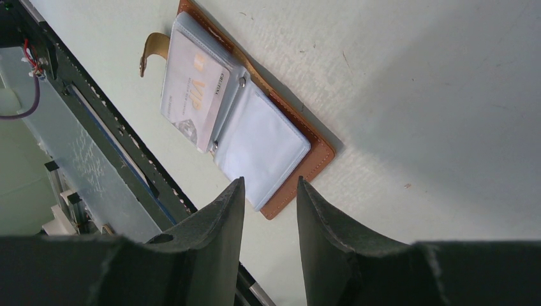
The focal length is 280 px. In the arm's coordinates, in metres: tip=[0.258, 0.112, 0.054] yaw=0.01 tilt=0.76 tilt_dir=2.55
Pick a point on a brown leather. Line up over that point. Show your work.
Brown leather: pixel (321, 152)
Where the gripper would land: (303, 160)
Gap right in the picture ≈ 0.009 m
Gap up in the picture ≈ 0.005 m
Picture right, in the arm's axes = (cos(yaw), sin(yaw)) = (cos(0.01), sin(0.01)) = (1.000, 0.010)
Picture up, in the arm's axes = (-sin(yaw), cos(yaw)) = (-0.010, 1.000)
Move = gap right · picture right + gap up · picture up = 0.009 · (1.000, 0.010) + 0.005 · (-0.010, 1.000) = (0.009, 0.005) m
Goal = tip + move = (0.258, 0.112) + (0.009, 0.005) = (0.267, 0.117) m
Distance to move = √(0.009² + 0.005²) = 0.010 m
Lined up before moving (within 0.02 m)? 0.010 < 0.02, so yes
